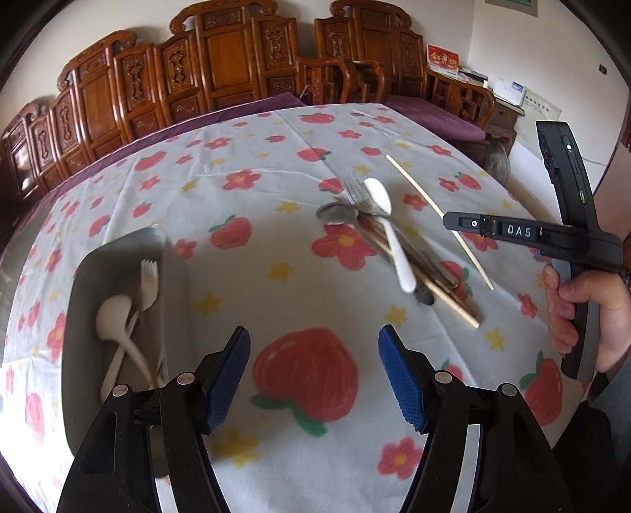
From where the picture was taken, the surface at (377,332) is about 7.5 in away.
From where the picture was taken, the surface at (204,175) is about 13.2 in away.
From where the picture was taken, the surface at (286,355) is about 7.1 in away.
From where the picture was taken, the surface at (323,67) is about 26.6 in away.
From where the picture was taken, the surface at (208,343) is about 7.2 in away.
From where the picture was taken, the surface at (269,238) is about 9.9 in away.
